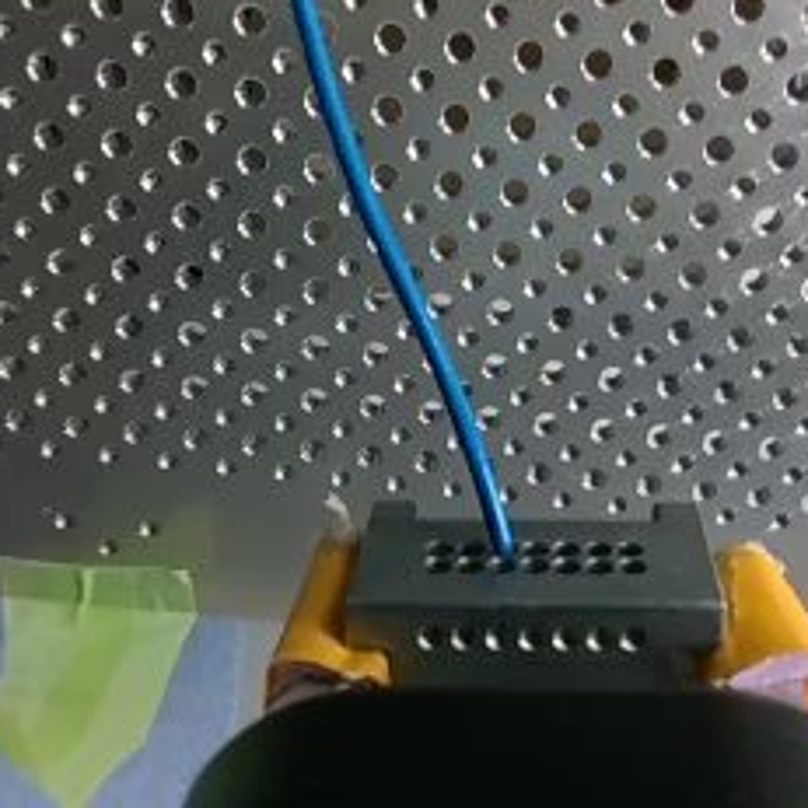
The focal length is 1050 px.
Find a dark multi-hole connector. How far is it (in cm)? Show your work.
Position in the image: (533, 575)
Edges: (348, 592), (719, 597)
Size in pixels = sqrt((719 - 348)^2 + (597 - 592)^2) = 371 px
Actual size ≈ 4.2 cm
Depth = focal length * actual size / size in pixels = 1050 * 4.2 / 371 = 11.9 cm
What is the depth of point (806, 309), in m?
0.346
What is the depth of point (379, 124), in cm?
31.6
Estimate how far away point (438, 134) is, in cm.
31.7
